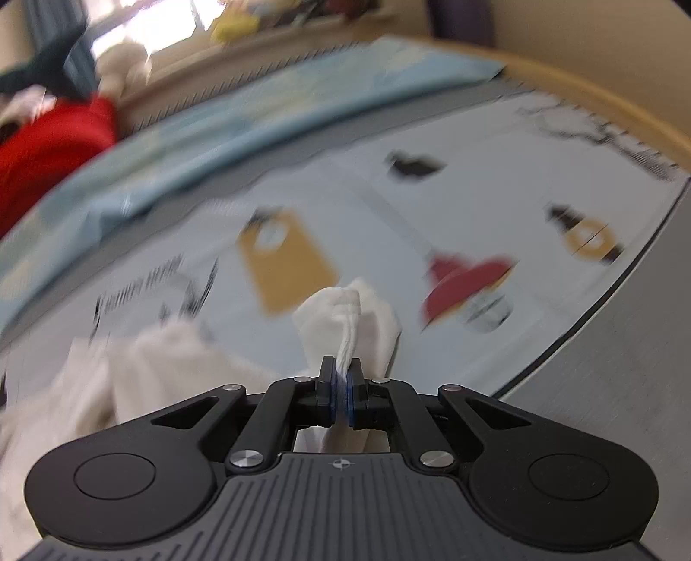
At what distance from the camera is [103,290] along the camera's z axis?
11.77 inches

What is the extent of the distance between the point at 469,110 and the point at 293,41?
2.704 feet

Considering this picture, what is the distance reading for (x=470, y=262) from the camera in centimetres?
21.9

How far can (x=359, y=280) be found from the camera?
0.23 m

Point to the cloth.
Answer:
[151,370]

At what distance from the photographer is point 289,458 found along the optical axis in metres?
0.06

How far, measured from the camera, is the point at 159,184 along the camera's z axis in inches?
15.38

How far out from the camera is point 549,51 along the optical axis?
61.9 centimetres

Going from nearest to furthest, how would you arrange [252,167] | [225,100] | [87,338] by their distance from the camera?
1. [87,338]
2. [252,167]
3. [225,100]

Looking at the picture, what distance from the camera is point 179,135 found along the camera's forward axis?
487 mm

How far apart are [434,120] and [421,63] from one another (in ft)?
0.84

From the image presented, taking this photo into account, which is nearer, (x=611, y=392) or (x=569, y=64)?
(x=611, y=392)

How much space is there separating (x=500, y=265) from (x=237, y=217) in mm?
252

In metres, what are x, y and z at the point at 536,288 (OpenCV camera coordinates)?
(0.132, 0.000, 0.193)

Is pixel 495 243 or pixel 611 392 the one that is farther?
pixel 495 243

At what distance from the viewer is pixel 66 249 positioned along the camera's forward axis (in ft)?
1.15

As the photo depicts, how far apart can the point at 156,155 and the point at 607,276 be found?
0.64 m

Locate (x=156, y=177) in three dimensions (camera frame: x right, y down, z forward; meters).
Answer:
(-0.287, -0.171, 0.415)
